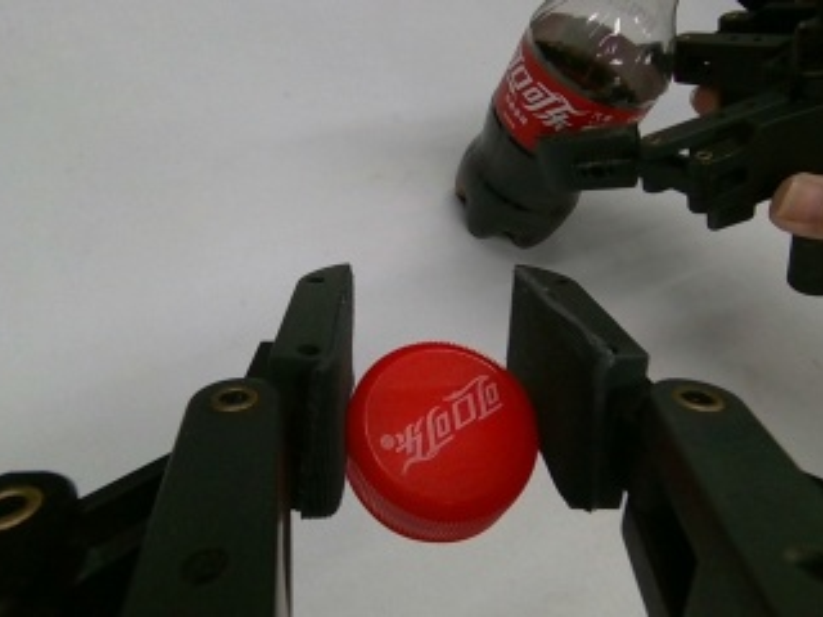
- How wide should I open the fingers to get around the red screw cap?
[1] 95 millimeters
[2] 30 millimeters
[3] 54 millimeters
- [2]
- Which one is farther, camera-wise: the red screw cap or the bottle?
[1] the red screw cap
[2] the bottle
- [2]
